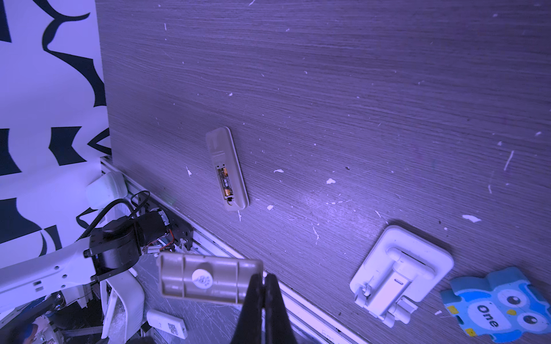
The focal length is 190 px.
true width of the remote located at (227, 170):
4.4 centimetres
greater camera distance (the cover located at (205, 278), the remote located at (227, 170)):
the remote
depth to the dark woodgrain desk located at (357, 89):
21.4 centimetres
